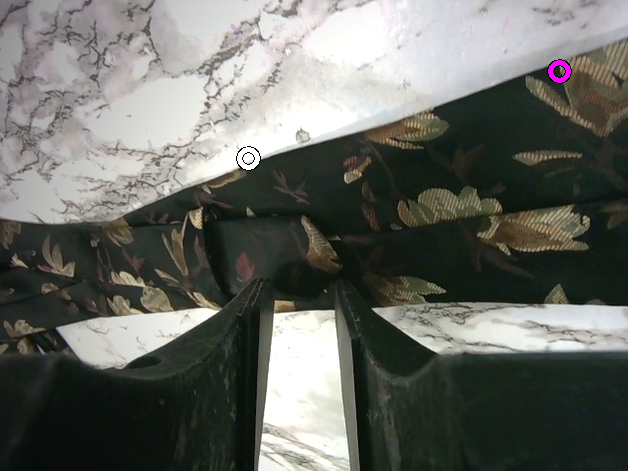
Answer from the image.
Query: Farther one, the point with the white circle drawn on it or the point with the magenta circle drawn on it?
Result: The point with the white circle drawn on it is further.
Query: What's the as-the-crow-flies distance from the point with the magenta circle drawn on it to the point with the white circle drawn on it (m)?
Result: Looks like 0.106m.
